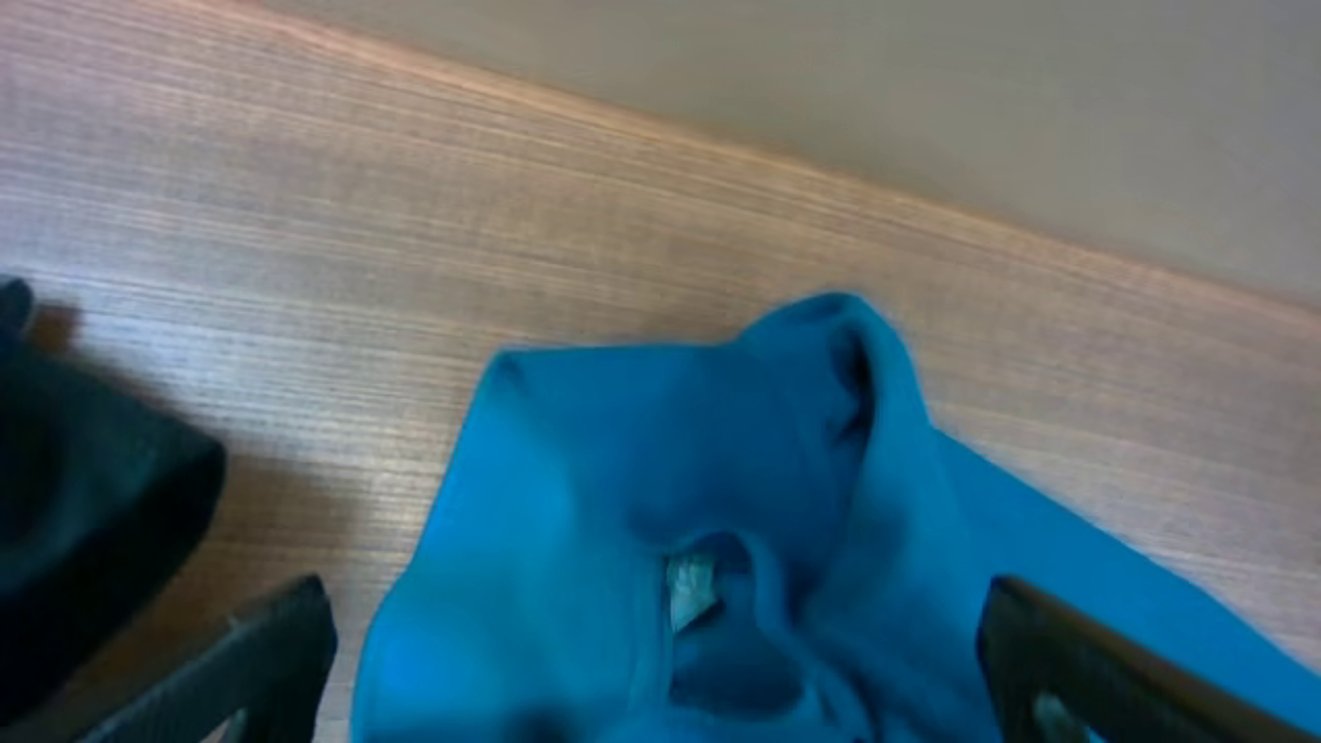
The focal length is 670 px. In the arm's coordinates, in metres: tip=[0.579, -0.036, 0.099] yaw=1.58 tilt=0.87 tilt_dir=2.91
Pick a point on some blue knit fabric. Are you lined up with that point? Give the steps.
Blue knit fabric: pixel (750, 450)
Going straight down, the gripper lands at: (555, 626)
Offset right in the picture ≈ 0.060 m
Offset up in the picture ≈ 0.054 m
Picture right, in the arm's axes = (cos(yaw), sin(yaw)) = (cos(1.58), sin(1.58)) = (-0.009, 1.000)
Picture up, in the arm's axes = (-sin(yaw), cos(yaw)) = (-1.000, -0.009)
Move = offset right × picture right + offset up × picture up = 0.060 × (-0.009, 1.000) + 0.054 × (-1.000, -0.009) = (-0.055, 0.060) m
Goal = tip + move = (0.579, -0.036) + (-0.055, 0.060) = (0.524, 0.024) m
Length of the move = √((-0.055)² + 0.060²) = 0.081 m
Lined up (within 0.02 m)? 0.081 ≥ 0.02, so no
